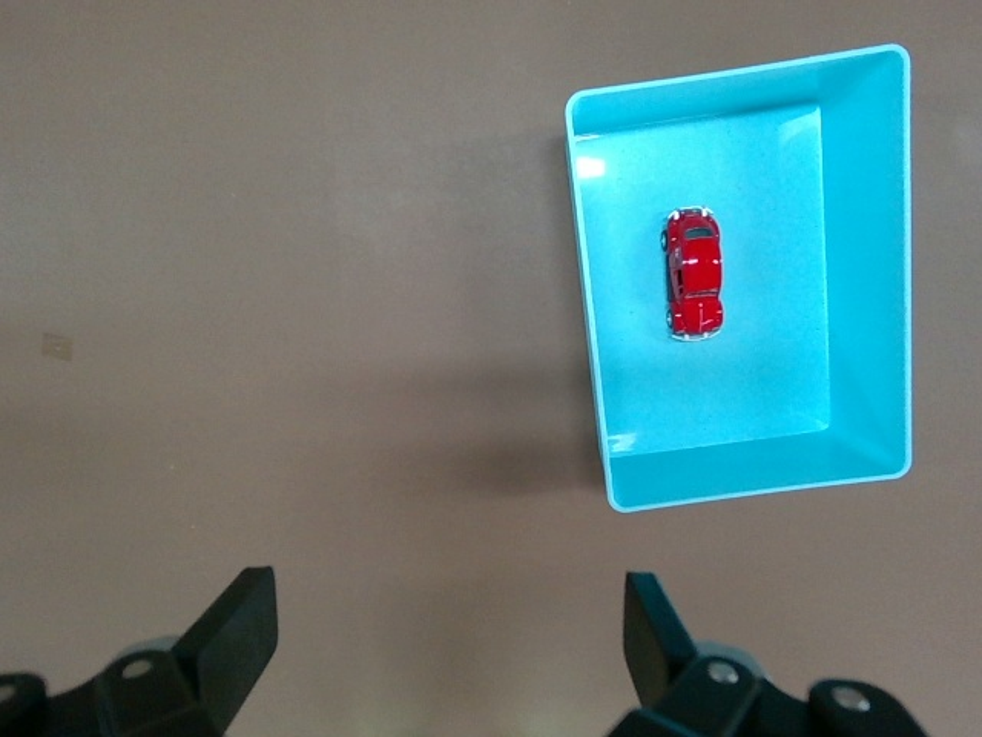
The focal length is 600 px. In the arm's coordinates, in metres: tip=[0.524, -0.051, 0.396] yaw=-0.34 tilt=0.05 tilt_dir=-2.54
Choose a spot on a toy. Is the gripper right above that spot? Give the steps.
Toy: pixel (691, 237)
Going straight down, the gripper lands at: (491, 368)
Error right in the image ≈ 0.171 m
Error up in the image ≈ 0.114 m
Image right, in the arm's axes = (cos(yaw), sin(yaw)) = (cos(-0.34), sin(-0.34)) = (0.943, -0.333)
Image up, in the arm's axes = (-sin(yaw), cos(yaw)) = (0.333, 0.943)
Move = error right × image right + error up × image up = 0.171 × (0.943, -0.333) + 0.114 × (0.333, 0.943) = (0.199, 0.051) m
Target = tip + move = (0.524, -0.051) + (0.199, 0.051) = (0.723, 0.000) m
Length of the move = √(0.199² + 0.051²) = 0.205 m
Lined up (within 0.02 m)? 0.205 ≥ 0.02, so no
